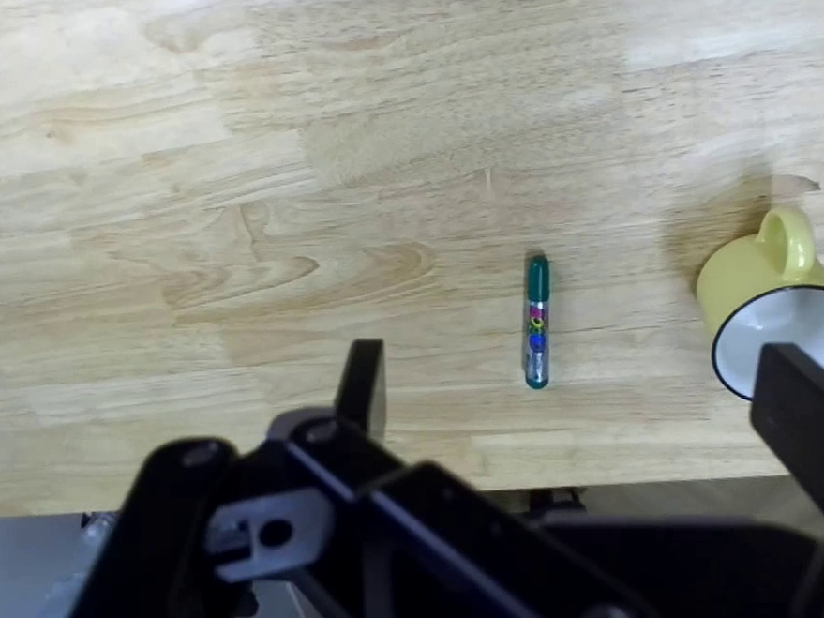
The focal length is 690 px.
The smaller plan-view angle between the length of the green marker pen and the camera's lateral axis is 84°.
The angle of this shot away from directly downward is 34°.
